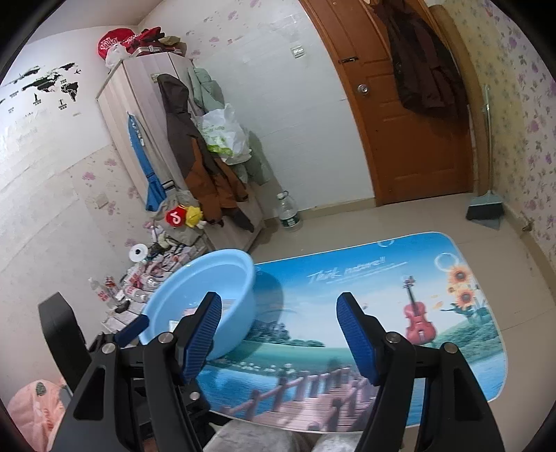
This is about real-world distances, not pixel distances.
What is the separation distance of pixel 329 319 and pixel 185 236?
102.4cm

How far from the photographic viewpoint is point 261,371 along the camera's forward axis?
0.28 metres

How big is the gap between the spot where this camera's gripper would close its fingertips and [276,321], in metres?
0.26

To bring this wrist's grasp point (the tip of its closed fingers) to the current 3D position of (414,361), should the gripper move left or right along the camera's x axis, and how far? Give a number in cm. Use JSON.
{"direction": "right", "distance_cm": 4.8}

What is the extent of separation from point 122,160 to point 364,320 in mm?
1637

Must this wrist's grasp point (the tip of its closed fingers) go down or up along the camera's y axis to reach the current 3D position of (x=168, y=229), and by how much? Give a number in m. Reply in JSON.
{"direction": "up", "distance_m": 0.086}

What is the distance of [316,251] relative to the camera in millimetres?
1435

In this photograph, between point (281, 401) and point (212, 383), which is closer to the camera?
point (281, 401)

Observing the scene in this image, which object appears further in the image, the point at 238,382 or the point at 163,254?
the point at 163,254

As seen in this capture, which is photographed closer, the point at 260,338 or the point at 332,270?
the point at 260,338

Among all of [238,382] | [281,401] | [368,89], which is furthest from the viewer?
[368,89]

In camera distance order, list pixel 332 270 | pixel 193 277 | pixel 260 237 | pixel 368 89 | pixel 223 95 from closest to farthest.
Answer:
pixel 332 270 < pixel 193 277 < pixel 368 89 < pixel 223 95 < pixel 260 237

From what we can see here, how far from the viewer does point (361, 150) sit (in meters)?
1.38

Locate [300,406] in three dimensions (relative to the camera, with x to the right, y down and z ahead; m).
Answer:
(0.027, 0.217, 0.209)

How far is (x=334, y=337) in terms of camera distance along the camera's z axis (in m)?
0.29

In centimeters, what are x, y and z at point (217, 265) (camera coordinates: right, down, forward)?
(-13.8, 6.0, 45.6)

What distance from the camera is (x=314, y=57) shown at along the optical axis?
3.427ft

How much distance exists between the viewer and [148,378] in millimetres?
49

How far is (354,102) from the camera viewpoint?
1171 mm

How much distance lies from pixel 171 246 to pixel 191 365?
1324 mm

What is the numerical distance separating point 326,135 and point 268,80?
0.60 m

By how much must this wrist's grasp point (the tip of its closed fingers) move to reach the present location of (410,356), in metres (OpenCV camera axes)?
(0.048, 0.008, -0.071)

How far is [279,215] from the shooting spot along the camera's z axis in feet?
5.82

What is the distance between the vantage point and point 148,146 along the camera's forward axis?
0.94 m

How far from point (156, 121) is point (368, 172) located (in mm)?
1500

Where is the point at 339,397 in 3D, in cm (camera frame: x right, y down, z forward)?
(7.5, 19.9, 20.3)

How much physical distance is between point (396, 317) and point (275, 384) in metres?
0.20
